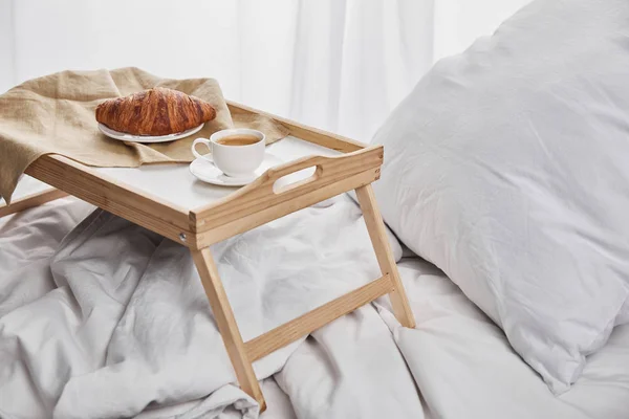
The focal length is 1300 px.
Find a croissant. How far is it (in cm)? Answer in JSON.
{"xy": [154, 112], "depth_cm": 174.8}
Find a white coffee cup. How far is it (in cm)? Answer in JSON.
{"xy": [234, 152], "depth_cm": 159.7}
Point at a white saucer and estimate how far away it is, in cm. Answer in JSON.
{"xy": [147, 137], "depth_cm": 174.2}
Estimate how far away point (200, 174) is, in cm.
162.9
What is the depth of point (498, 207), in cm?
163.3
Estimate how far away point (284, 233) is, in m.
1.803
